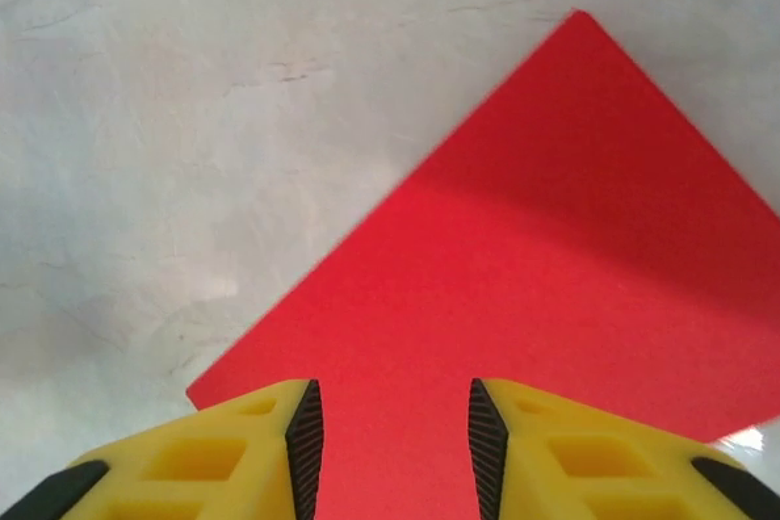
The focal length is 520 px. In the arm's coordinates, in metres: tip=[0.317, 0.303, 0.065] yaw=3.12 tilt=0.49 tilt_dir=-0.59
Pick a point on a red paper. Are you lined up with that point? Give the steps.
Red paper: pixel (550, 248)
Spot straight below the gripper: (476, 301)
Gap right in the picture ≈ 0.020 m
Gap up in the picture ≈ 0.016 m
Picture right, in the arm's axes = (cos(yaw), sin(yaw)) = (cos(3.12), sin(3.12)) = (-1.000, 0.022)
Picture up, in the arm's axes = (-sin(yaw), cos(yaw)) = (-0.022, -1.000)
Move = gap right × picture right + gap up × picture up = 0.020 × (-1.000, 0.022) + 0.016 × (-0.022, -1.000) = (-0.020, -0.016) m
Target = tip + move = (0.317, 0.303) + (-0.020, -0.016) = (0.297, 0.287) m
Length of the move = √((-0.020)² + (-0.016)²) = 0.026 m
Lined up (within 0.02 m)? 0.026 ≥ 0.02, so no
